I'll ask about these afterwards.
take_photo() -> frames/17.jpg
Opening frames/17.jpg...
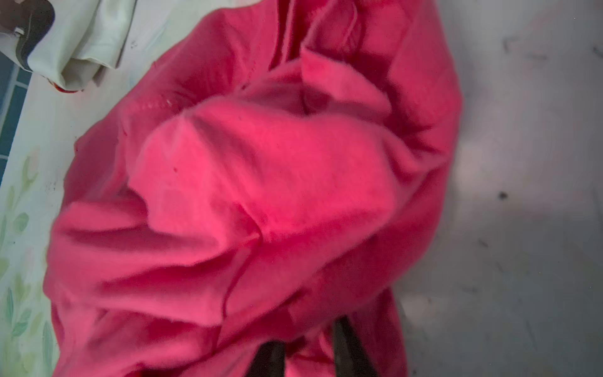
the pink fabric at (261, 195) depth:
3.0 in
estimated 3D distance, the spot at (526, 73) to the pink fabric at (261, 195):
4.7 in
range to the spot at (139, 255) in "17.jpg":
3.5 in
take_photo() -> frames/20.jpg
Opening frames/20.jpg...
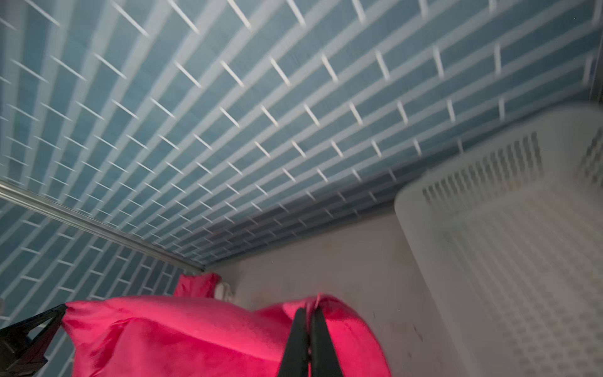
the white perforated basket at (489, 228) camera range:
13.9 in
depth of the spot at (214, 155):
17.9 in
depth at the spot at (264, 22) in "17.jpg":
4.6 in
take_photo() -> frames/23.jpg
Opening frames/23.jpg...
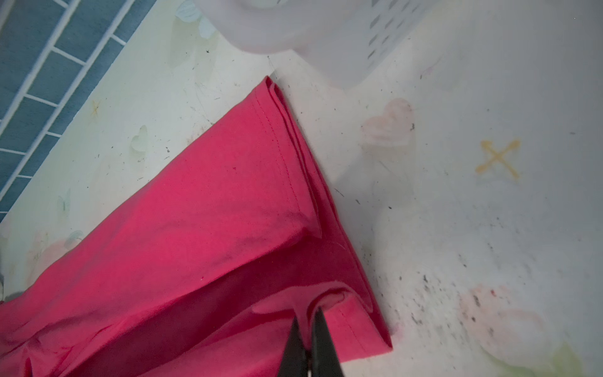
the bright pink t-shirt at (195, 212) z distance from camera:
8.1 in
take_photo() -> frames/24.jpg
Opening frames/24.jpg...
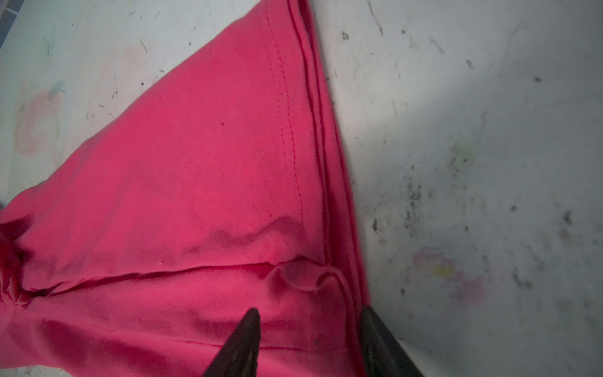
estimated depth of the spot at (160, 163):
6.1 in
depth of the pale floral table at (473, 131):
3.3 in
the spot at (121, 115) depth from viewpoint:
6.9 in
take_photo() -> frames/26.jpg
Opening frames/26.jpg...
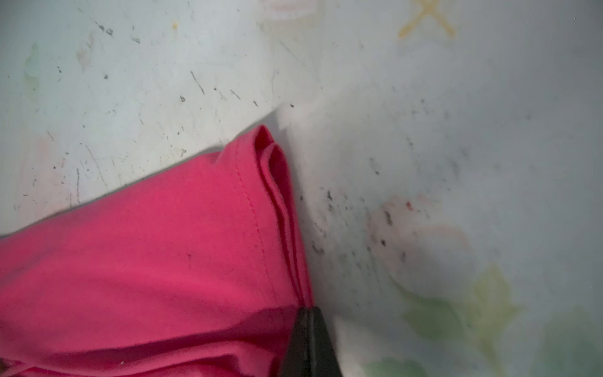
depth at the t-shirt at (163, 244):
5.4 in
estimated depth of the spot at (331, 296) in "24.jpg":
3.9 in
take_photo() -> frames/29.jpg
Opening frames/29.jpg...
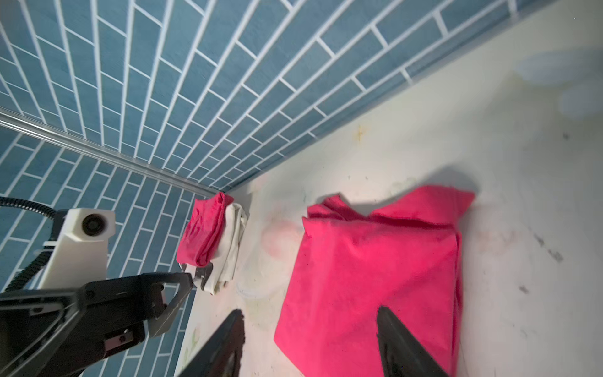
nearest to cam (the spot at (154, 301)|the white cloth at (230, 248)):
the spot at (154, 301)
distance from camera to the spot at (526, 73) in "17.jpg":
3.5 in
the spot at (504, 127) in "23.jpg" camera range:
5.0 in
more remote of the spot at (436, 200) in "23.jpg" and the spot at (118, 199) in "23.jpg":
the spot at (118, 199) in "23.jpg"
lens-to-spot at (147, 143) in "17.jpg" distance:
3.5 in
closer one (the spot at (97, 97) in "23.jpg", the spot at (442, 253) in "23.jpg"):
the spot at (442, 253) in "23.jpg"
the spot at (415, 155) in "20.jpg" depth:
16.1 in
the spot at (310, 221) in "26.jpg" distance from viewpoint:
4.1 in
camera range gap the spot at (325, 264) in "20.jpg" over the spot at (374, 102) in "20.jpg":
7.5 in
